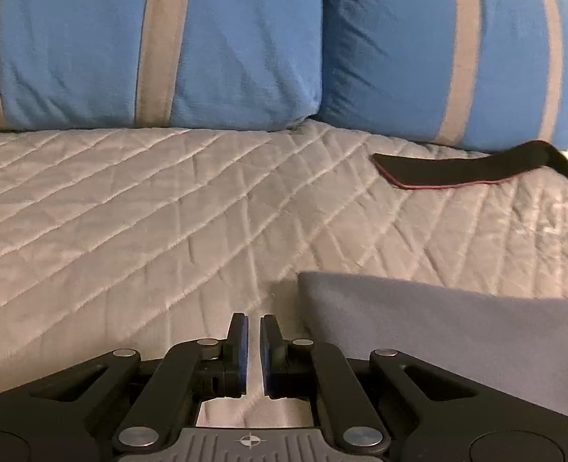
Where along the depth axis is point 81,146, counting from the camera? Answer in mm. 363 mm
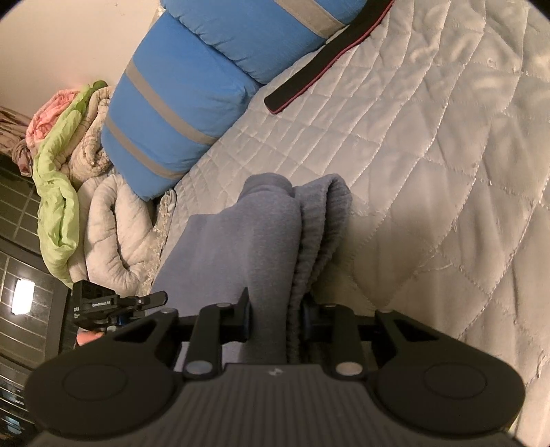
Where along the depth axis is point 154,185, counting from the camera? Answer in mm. 754 mm
